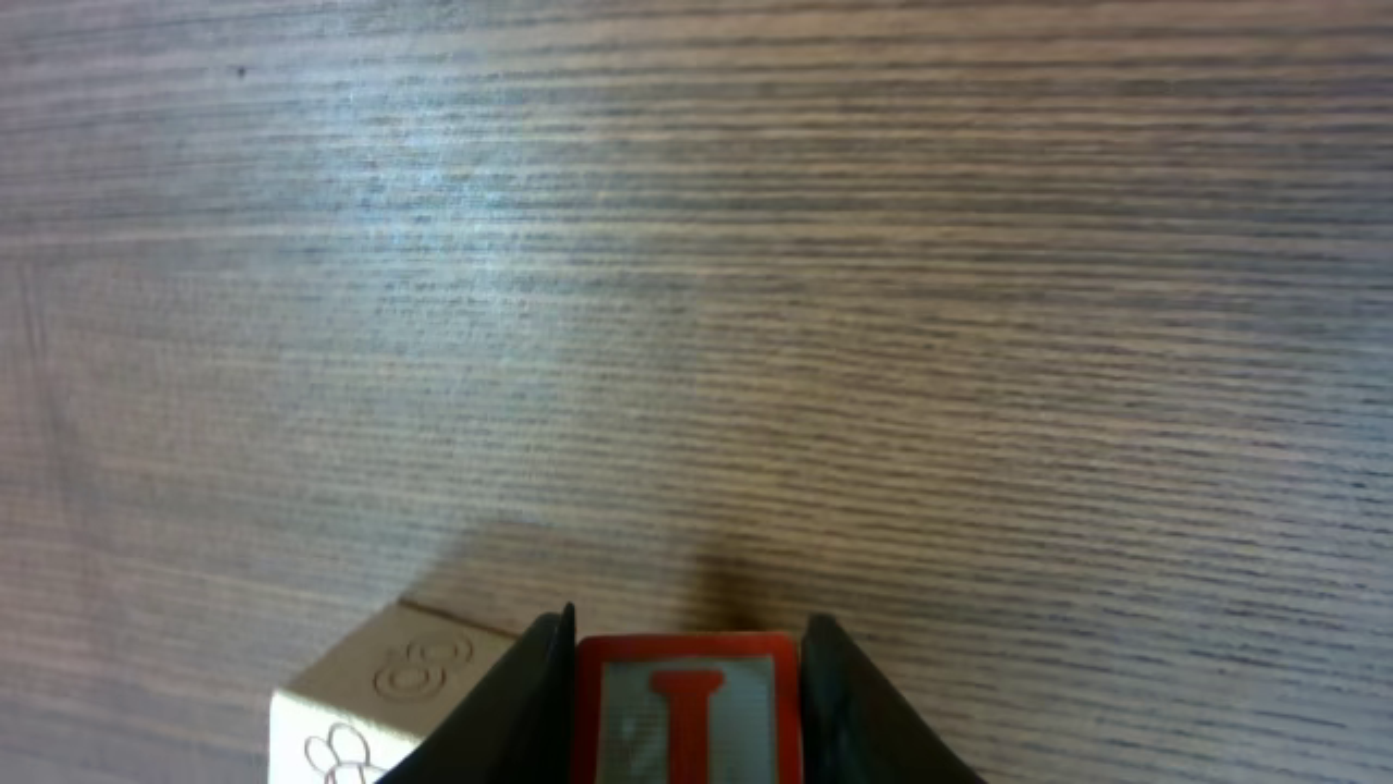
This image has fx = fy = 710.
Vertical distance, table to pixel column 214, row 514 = 0 millimeters
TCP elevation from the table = 25 millimeters
